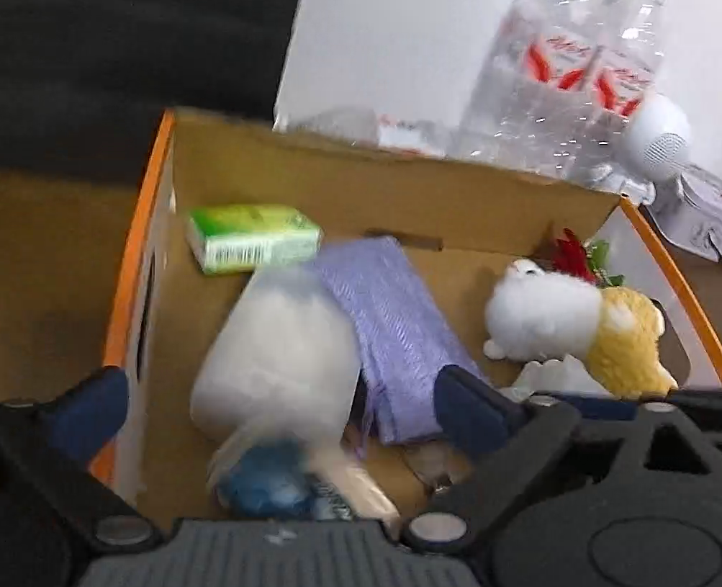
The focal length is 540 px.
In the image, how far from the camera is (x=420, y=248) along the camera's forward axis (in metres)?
0.362

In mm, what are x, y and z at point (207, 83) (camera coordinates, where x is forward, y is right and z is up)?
(279, -85, 118)

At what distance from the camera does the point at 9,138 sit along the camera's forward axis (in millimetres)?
277

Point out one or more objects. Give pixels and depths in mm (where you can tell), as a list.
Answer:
- soft packet (280, 369): 217 mm
- box (172, 160)

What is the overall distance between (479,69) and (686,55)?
0.226 meters

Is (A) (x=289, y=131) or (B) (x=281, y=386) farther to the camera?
(A) (x=289, y=131)

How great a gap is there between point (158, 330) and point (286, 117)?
246mm

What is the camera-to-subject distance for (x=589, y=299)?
0.298 m

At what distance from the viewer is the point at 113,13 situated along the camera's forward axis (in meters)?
0.240

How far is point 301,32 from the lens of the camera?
377 mm

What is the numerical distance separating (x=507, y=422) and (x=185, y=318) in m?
0.197

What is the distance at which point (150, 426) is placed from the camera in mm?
223

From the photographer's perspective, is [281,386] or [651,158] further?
[651,158]

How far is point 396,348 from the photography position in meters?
0.251

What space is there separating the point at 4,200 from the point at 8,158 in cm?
3.2

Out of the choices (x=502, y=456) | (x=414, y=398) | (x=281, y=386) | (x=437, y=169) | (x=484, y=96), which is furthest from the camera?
(x=484, y=96)

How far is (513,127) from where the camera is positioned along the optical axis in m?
0.400

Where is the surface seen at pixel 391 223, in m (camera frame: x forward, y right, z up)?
(0.348, 0.020, 0.045)
